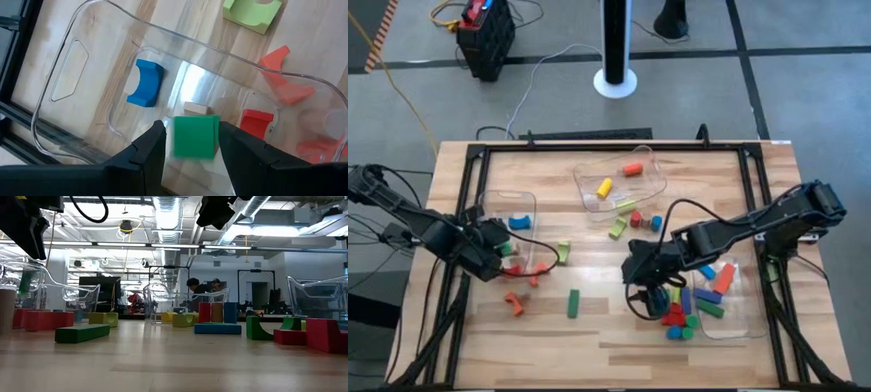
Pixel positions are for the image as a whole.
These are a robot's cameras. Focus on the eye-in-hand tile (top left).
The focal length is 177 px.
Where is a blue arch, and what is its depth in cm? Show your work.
Position in the image: (145, 82)
Opposite edges: (138, 106), (152, 61)
Size in the image = √((152 - 138)² + (106 - 61)²) = 47 px
Actual size ≈ 6.2 cm
Distance = focal length × actual size / size in the image = 177 × 6.2 / 47 = 23.3 cm
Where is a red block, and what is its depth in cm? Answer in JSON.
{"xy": [256, 122], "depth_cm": 20.3}
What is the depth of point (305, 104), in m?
0.215
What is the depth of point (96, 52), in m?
0.296
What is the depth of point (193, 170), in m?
0.249
